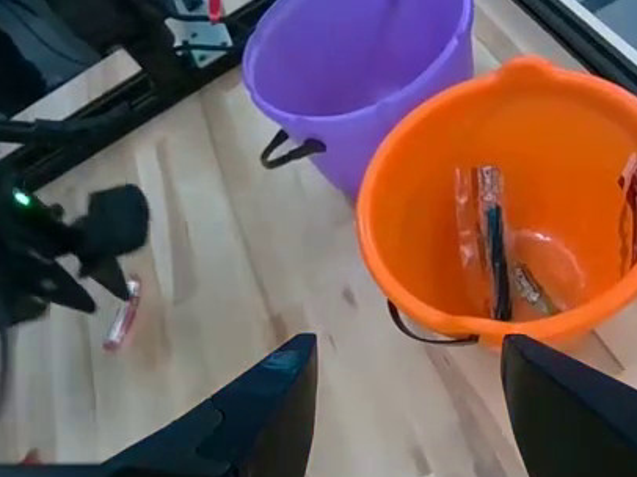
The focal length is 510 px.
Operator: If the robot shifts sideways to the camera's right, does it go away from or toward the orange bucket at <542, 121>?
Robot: Toward
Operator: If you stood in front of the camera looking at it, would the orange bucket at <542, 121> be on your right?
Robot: No
